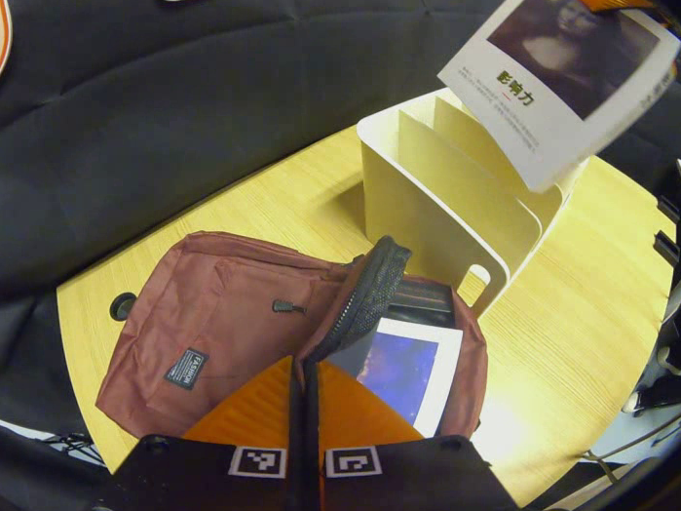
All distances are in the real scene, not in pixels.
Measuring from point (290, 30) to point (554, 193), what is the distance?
0.419 meters

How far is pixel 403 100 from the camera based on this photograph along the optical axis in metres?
0.642

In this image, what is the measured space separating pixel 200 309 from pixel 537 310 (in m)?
0.430

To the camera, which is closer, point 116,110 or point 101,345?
point 116,110

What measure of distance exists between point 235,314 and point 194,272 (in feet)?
0.237

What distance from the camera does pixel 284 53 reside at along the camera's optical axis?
1.145ft

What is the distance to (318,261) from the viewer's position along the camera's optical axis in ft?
1.150

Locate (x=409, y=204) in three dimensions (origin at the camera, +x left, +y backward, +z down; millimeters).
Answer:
(-74, -318, -59)

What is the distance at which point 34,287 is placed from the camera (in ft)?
1.082

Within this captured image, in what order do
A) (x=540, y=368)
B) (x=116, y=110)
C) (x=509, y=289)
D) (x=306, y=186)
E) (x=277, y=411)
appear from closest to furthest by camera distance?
(x=277, y=411)
(x=116, y=110)
(x=540, y=368)
(x=509, y=289)
(x=306, y=186)

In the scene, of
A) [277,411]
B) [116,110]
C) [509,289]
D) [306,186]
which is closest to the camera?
[277,411]

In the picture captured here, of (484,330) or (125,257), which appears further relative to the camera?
(125,257)

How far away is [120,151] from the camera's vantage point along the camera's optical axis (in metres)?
0.297

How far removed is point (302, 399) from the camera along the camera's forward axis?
0.355 ft

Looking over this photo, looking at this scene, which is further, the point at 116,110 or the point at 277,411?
the point at 116,110

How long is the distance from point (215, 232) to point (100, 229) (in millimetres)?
210

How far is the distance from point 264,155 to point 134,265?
312 mm

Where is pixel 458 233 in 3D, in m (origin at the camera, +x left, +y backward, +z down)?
(-0.111, -0.276, -0.022)

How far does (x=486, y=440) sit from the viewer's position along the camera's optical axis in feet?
0.895

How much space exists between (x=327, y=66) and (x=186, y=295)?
0.445m

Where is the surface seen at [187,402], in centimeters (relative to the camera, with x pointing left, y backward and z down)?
(14.1, -24.5, 16.6)

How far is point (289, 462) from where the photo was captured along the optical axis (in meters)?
0.066

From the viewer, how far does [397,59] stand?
50.6cm
